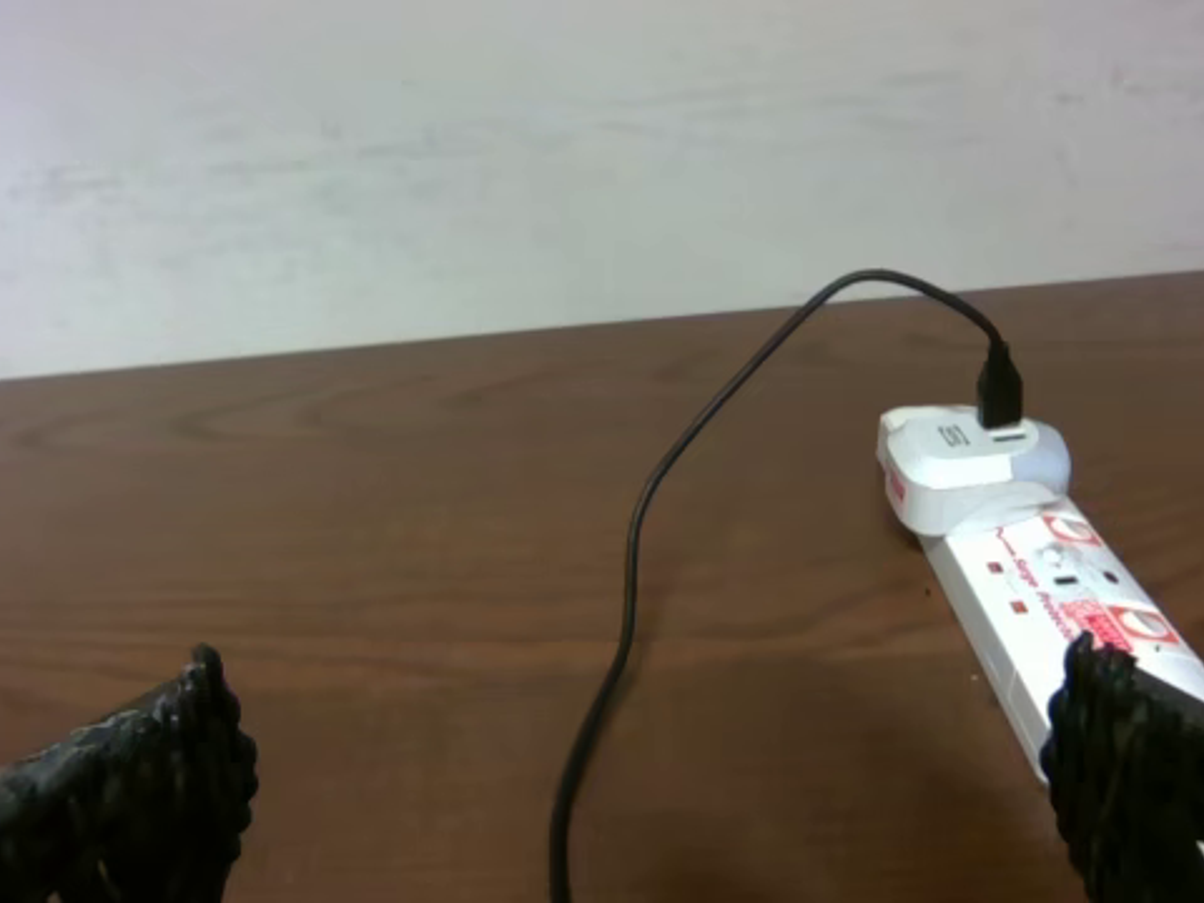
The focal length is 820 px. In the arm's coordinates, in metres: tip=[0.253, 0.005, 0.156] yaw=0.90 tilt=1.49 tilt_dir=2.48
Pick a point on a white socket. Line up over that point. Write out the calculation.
White socket: at (1044, 575)
Going straight down, the gripper lands: below the picture
Offset right in the picture ≈ 0.139 m
Offset up in the picture ≈ 0.182 m
Picture right, in the arm's axes = (cos(yaw), sin(yaw)) = (cos(0.90), sin(0.90)) = (0.622, 0.783)
Picture up, in the arm's axes = (-sin(yaw), cos(yaw)) = (-0.783, 0.622)
Move = offset right · picture right + offset up · picture up = 0.139 · (0.622, 0.783) + 0.182 · (-0.783, 0.622) = (-0.056, 0.222) m
Goal = tip + move = (0.253, 0.005) + (-0.056, 0.222) = (0.197, 0.227) m
Distance to move = √((-0.056)² + 0.222²) = 0.229 m
Lined up already (within 0.02 m)? 0.229 ≥ 0.02, so no
